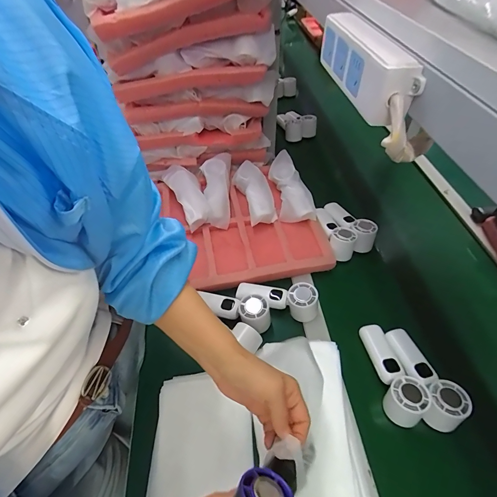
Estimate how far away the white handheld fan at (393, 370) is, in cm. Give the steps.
Endpoints: (375, 324), (408, 428)
Physical size ≈ 17.8 cm
Apparent size = sqrt((408 - 375)^2 + (428 - 324)^2) = 109 px
Focal length ≈ 300 px
Distance = focal length * physical size / apparent size = 300 * 17.8 / 109 = 49.0 cm
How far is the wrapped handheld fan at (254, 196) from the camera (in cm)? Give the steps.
Endpoints: (244, 161), (272, 223)
Physical size ≈ 16.5 cm
Apparent size = sqrt((272 - 244)^2 + (223 - 161)^2) = 68 px
Distance = focal length * physical size / apparent size = 300 * 16.5 / 68 = 72.8 cm
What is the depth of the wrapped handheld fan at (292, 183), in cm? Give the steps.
Endpoints: (281, 150), (299, 222)
Physical size ≈ 18.0 cm
Apparent size = sqrt((299 - 281)^2 + (222 - 150)^2) = 74 px
Distance = focal length * physical size / apparent size = 300 * 18.0 / 74 = 73.0 cm
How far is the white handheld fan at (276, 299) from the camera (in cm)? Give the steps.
Endpoints: (235, 297), (318, 297)
Physical size ≈ 15.9 cm
Apparent size = 318 - 235 = 83 px
Distance = focal length * physical size / apparent size = 300 * 15.9 / 83 = 57.5 cm
